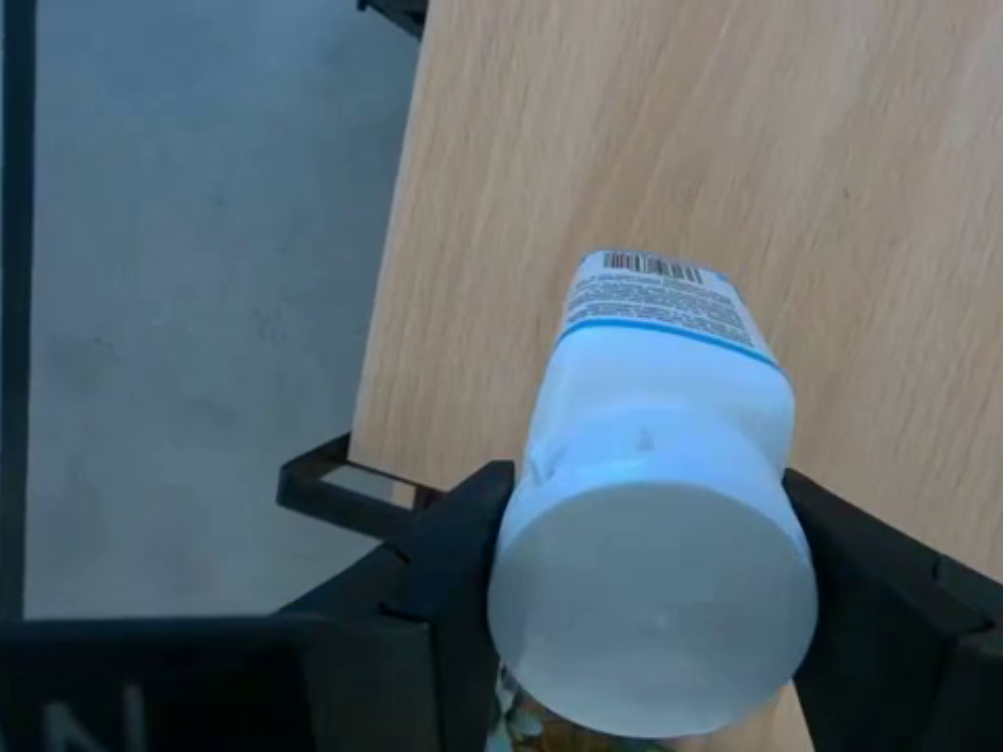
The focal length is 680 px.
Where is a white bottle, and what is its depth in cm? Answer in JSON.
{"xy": [650, 608], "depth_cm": 7.7}
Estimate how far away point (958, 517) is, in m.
0.179
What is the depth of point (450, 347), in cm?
19.1
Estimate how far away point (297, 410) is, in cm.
133.0
